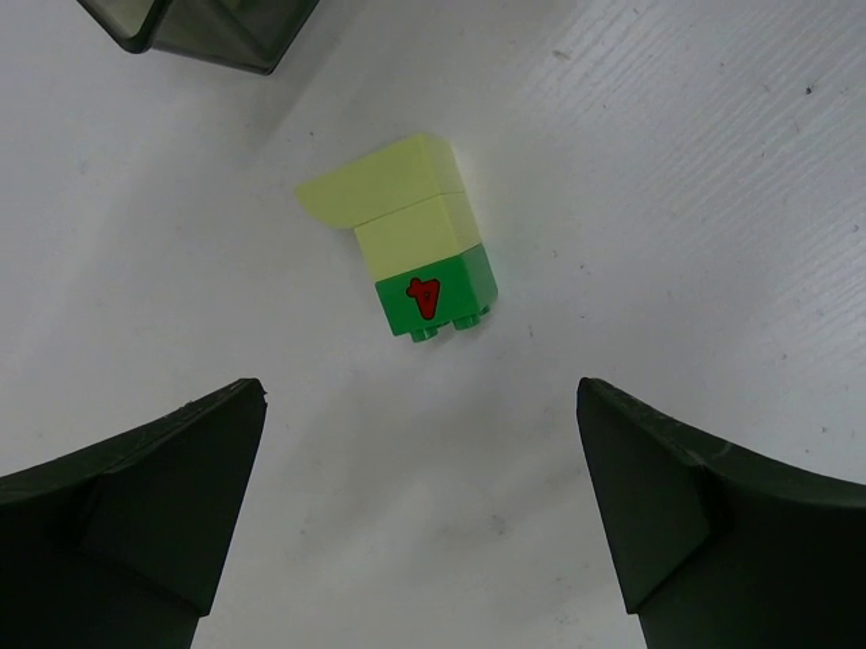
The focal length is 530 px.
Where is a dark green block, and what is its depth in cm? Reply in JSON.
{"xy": [464, 276], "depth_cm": 16.6}
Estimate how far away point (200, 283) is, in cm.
23.4
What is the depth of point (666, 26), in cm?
15.9
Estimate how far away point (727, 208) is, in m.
0.167
